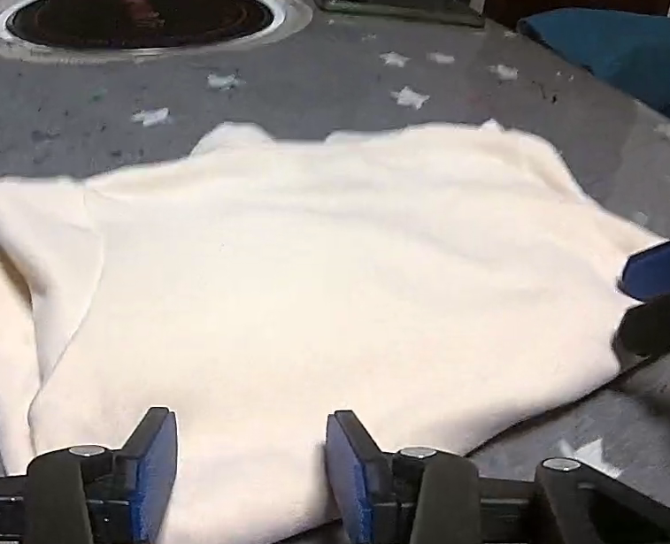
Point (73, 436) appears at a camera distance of 14.9 cm.
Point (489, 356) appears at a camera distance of 20.3 cm.
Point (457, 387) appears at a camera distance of 19.1 cm.
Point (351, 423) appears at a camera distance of 13.4 cm.
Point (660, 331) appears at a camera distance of 20.3 cm.
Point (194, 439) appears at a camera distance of 16.2 cm.
